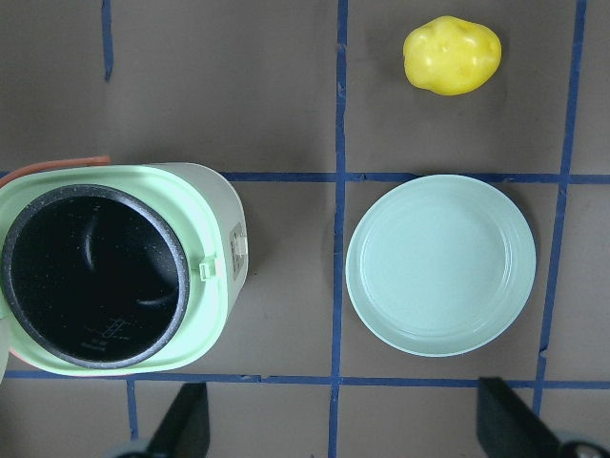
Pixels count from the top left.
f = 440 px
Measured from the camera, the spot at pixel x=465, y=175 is 474 millimetres away.
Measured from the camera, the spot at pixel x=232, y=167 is 481 millimetres away.
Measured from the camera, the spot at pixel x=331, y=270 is 500 millimetres away.
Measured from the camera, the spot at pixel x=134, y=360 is 316 millimetres away.
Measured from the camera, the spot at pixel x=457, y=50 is 406 millimetres away.
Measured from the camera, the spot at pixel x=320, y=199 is 485 millimetres away.
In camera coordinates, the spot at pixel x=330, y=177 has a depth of 480 millimetres.
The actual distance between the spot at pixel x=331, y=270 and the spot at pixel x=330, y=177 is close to 105 millimetres.
